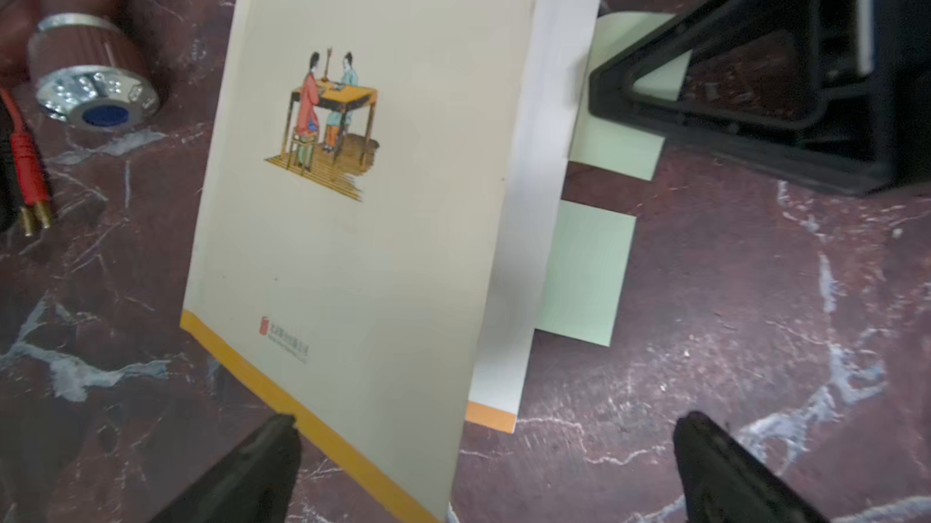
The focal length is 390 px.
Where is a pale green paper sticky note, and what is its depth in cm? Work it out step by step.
Location: (593, 233)
Opposite edges: (571, 337), (598, 209)
Size in pixels = √((598 − 571)² + (337 − 209)²) = 131 px
True size ≈ 5.1 cm
Distance = focal length × true size ÷ size in pixels = 390 × 5.1 ÷ 131 = 15.2 cm
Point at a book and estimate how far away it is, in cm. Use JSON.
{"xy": [383, 78], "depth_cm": 13.4}
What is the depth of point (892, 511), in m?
0.149
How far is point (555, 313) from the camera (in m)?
0.164
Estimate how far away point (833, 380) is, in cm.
15.1
